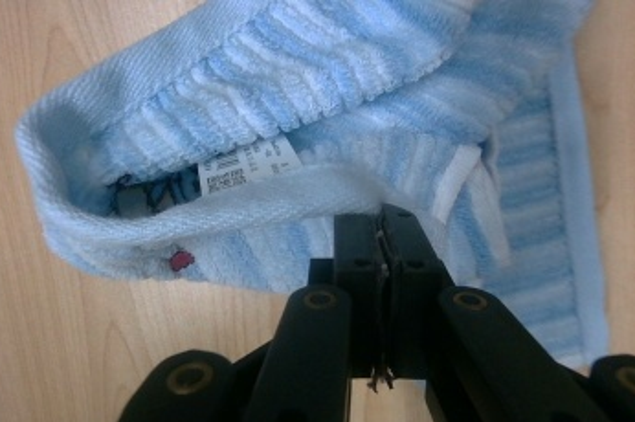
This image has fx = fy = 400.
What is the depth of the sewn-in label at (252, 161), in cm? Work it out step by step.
True size ≈ 3.3 cm
Edge pixels: (200, 177), (294, 150)
Size in pixels = √((294 - 200)² + (177 - 150)²) = 98 px
Depth = focal length · true size / size in pixels = 400 · 3.3 / 98 = 13.5 cm
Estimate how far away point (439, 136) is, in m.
0.157
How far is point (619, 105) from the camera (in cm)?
17.0
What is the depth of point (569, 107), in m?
0.168
